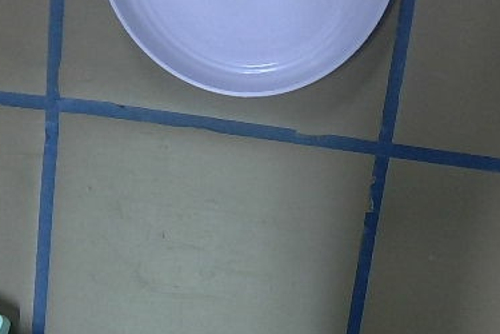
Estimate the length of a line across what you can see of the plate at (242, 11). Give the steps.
Physical size ≈ 17.4 cm
Edges: (116, 13), (382, 13)
Size in pixels = 382 − 116 = 266 px
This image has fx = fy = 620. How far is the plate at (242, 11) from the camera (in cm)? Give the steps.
Distance from the camera = focal length × physical size / size in pixels = 620 × 17.4 / 266 = 40.6 cm
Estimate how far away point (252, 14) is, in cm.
42.5
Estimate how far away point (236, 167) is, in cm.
45.2
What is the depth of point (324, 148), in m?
0.45
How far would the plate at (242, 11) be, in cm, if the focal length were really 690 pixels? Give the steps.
Distance from the camera = focal length × physical size / size in pixels = 690 × 17.4 / 266 = 45.1 cm
